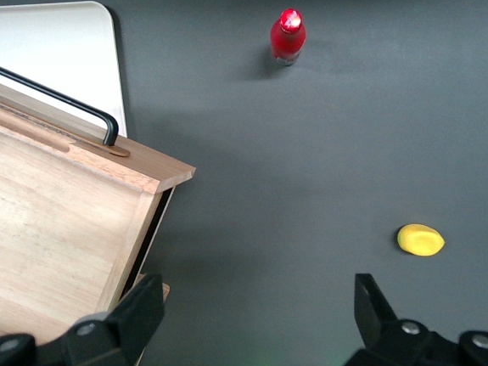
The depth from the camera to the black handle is 347 mm.
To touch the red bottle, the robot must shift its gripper 24 mm right, 194 mm up and 314 mm forward.
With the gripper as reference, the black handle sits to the left.
